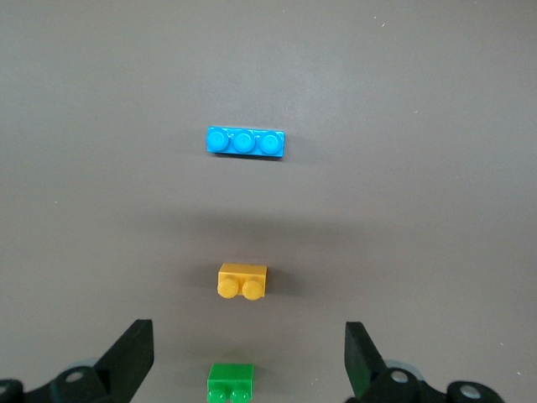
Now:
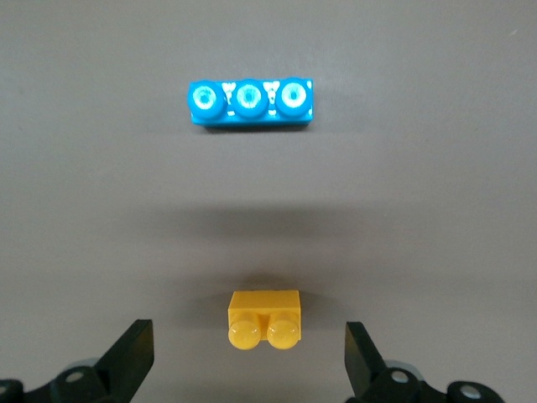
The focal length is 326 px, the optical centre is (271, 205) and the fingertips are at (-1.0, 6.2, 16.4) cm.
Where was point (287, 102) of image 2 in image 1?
[266, 145]
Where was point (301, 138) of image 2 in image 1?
[276, 165]
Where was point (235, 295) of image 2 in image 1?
[224, 265]
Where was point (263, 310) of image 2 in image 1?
[241, 275]
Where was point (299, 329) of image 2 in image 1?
[263, 288]
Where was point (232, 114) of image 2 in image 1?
[232, 149]
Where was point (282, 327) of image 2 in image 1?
[251, 285]
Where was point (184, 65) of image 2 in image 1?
[205, 112]
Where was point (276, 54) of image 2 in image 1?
[265, 110]
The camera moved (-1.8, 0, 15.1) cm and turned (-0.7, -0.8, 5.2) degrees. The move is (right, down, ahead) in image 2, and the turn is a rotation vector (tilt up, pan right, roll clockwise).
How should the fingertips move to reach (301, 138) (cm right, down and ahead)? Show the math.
Match in image 1: (276, 165)
Lens distortion: small
With the camera's turn undone = (276, 165) rotated by (0.7, 0.8, -5.2) degrees = (277, 160)
Parallax in x = 277 − 301 = -24 px
Pixels from centre = 277 − 271 = 6 px
Depth = (focal length × move right − pixels from centre × move ahead) / parallax = (326 × (-1.8) − 6 × 15.1) / (-24) = (-586.8 − 90.6) / (-24) = -677.4 / (-24) = 28.2 cm
Right of the camera = (x − centre x) × depth / focal length = (301 − 271) × 28.2 / 326 = 2.6 cm
Down from the camera = (y − centre y) × depth / focal length = (138 − 205) × 28.2 / 326 = -5.8 cm
From the fingertips = (right, down, depth) − fingertips = (2.6, -5.8, 28.2) − (-1.0, 6.2, 16.4) = (3.6, -12.0, 11.8) cm
Between the fingers? no
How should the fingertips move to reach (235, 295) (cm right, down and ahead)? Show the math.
Match in image 1: (224, 265)
Lens distortion: small
With the camera's turn undone = (224, 265) rotated by (0.7, 0.8, -5.2) degrees = (234, 265)
Parallax in y = 265 − 295 = -30 px
Pixels from centre = 265 − 205 = 60 px
Depth = (focal length × move down − pixels from centre × move ahead) / parallax = (326 × 0 − 60 × 15.1) / (-30) = (0 − 906) / (-30) = -906 / (-30) = 30.2 cm
Right of the camera = (x − centre x) × depth / focal length = (235 − 271) × 30.2 / 326 = -3.3 cm
Down from the camera = (y − centre y) × depth / focal length = (295 − 205) × 30.2 / 326 = 8.3 cm
From the fingertips = (right, down, depth) − fingertips = (-3.3, 8.3, 30.2) − (-1.0, 6.2, 16.4) = (-2.3, 2.1, 13.8) cm
Between the fingers? no
